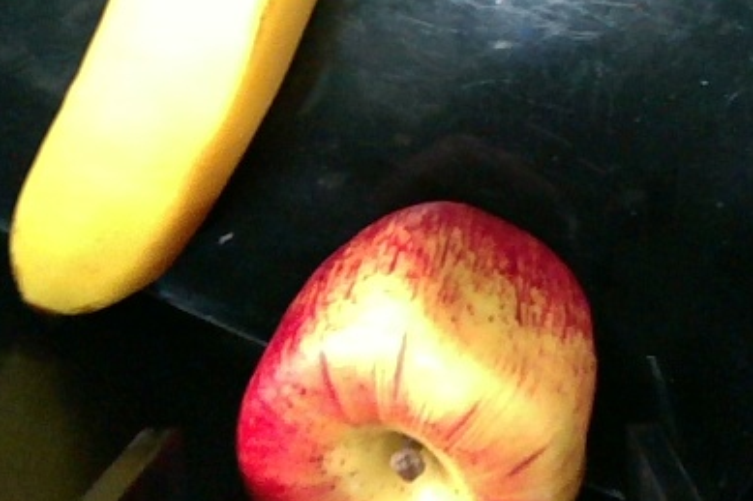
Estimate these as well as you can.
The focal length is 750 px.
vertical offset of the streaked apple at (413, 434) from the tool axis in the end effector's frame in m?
0.017 up
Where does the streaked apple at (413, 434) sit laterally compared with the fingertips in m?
0.003 right
